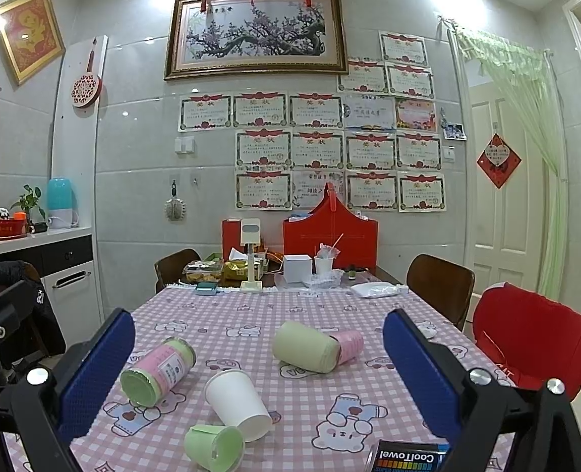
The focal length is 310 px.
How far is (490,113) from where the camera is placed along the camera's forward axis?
195.3 cm

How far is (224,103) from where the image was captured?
1.439 meters

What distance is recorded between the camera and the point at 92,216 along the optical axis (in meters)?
1.472

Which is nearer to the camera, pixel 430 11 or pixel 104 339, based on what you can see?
pixel 104 339

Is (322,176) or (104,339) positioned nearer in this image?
(104,339)

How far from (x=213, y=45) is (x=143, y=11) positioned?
0.576m

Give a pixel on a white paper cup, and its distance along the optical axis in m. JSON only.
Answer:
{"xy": [238, 404], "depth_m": 0.338}

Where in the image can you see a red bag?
[329, 242]

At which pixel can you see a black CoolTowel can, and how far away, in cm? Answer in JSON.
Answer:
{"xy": [406, 466], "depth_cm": 21.8}

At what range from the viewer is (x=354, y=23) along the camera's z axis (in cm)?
138.9

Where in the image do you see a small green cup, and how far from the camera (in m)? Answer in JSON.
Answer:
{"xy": [215, 444], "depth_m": 0.260}

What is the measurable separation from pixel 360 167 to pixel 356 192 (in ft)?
0.404

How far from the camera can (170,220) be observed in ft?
4.920

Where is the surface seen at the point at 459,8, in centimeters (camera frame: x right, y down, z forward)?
(114.2, -141.4, 137.3)

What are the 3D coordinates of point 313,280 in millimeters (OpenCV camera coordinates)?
(79, 150, 1055)

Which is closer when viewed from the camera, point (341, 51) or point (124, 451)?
point (124, 451)

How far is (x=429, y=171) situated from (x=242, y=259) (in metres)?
1.049

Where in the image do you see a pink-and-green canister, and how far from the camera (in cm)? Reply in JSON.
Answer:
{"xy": [157, 371], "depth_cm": 38.4}

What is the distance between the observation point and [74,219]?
4.759 ft

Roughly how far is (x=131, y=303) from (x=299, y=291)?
3.541 ft

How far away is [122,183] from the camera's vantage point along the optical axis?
1475mm

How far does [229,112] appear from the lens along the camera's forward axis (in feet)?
4.740
